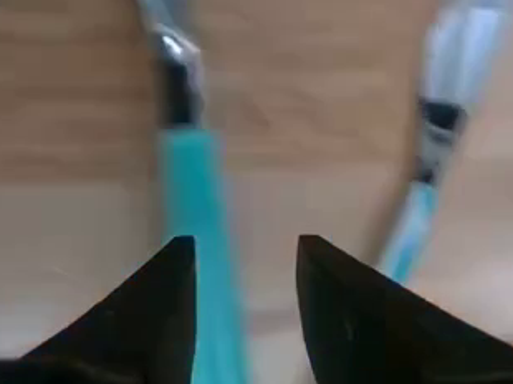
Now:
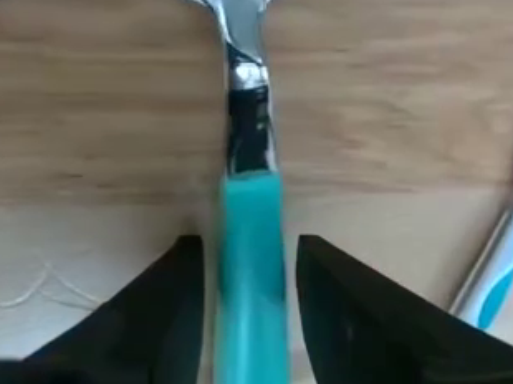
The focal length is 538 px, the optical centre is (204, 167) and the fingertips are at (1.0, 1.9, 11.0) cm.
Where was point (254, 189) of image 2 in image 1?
[188, 142]
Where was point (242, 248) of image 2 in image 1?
[182, 199]
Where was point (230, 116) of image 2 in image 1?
[166, 80]
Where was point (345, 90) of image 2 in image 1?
[258, 80]
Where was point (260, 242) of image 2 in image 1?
[198, 193]
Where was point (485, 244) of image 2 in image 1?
[394, 210]
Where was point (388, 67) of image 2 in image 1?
[292, 60]
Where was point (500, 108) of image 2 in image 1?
[390, 93]
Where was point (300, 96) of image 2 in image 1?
[221, 85]
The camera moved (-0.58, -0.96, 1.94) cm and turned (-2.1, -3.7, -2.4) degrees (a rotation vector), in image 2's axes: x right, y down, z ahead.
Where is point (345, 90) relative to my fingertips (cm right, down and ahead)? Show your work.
Same point in image 1: (258, 80)
Lens distortion: small
Corrected for the turn = (258, 80) rotated by (2.1, 3.7, 2.4) degrees = (298, 62)
Disparity in x = 298 - 345 = -47 px
Pixels from centre = 298 - 204 = 94 px
Depth = (focal length * move right - pixels from centre * move ahead) / disparity = (538 * (-0.58) - 94 * 1.94) / (-47) = (-312.04 - 182.36) / (-47) = -494.4 / (-47) = 10.5 cm
Right of the camera = (x - centre x) * depth / focal length = (345 - 204) * 10.5 / 538 = 2.8 cm
Down from the camera = (y - centre y) * depth / focal length = (90 - 167) * 10.5 / 538 = -1.5 cm
Offset = (right, down, depth) - fingertips = (2.8, -1.5, 10.5) - (1.0, 1.9, 11.0) = (1.8, -3.4, -0.5) cm
Between the fingers? no
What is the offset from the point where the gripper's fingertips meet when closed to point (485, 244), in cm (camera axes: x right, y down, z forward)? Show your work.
Same point in image 1: (394, 210)
Lens distortion: small
Corrected for the turn = (394, 210) rotated by (2.1, 3.7, 2.4) degrees = (432, 200)
Disparity in x = 432 - 485 = -53 px
Pixels from centre = 432 - 204 = 228 px
Depth = (focal length * move right - pixels from centre * move ahead) / disparity = (538 * (-0.58) - 228 * 1.94) / (-53) = (-312.04 - 442.32) / (-53) = -754.36 / (-53) = 14.2 cm
Right of the camera = (x - centre x) * depth / focal length = (485 - 204) * 14.2 / 538 = 7.4 cm
Down from the camera = (y - centre y) * depth / focal length = (244 - 167) * 14.2 / 538 = 2.0 cm
Offset = (right, down, depth) - fingertips = (7.4, 2.0, 14.2) - (1.0, 1.9, 11.0) = (6.4, 0.1, 3.2) cm
Between the fingers? no
